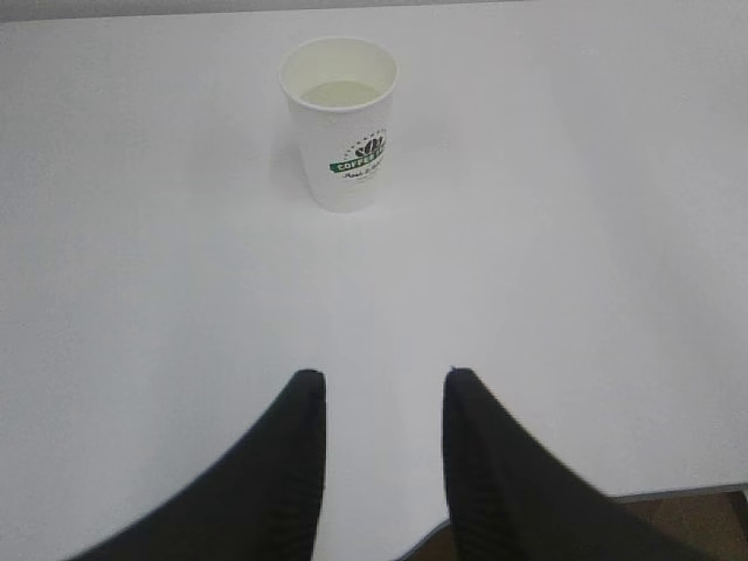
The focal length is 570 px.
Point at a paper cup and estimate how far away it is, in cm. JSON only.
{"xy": [341, 122], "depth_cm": 39.4}
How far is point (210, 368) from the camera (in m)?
0.390
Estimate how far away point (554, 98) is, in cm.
57.0
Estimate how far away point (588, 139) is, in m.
0.532
